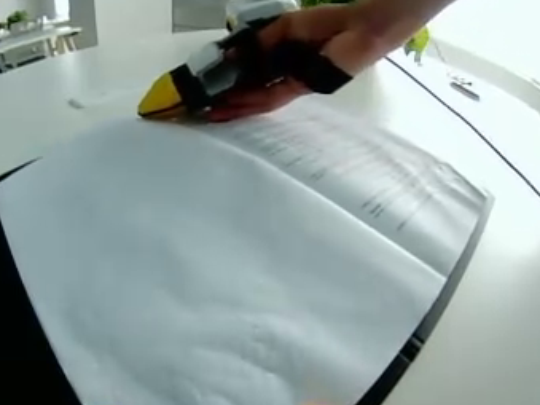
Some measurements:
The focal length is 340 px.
Q: How far off is the spot at pixel <13, 21> from whoever took this picture?
[A] 3341 mm
[B] 6880 mm
[C] 14166 mm
[D] 29168 mm
A: A
Q: For the log: distance between the spot at pixel <467, 171> and the spot at pixel <13, 21>?
[A] 5568 mm
[B] 3170 mm
[C] 1805 mm
A: A
Q: Tell me whether the spot at pixel <15, 166> is closer to the camera than the spot at pixel <85, 386>.
[A] Yes
[B] No
A: B
Q: Of the spot at pixel <160, 5> and the spot at pixel <467, 171>, which is a longer way from the camera?
[A] the spot at pixel <160, 5>
[B] the spot at pixel <467, 171>
A: A
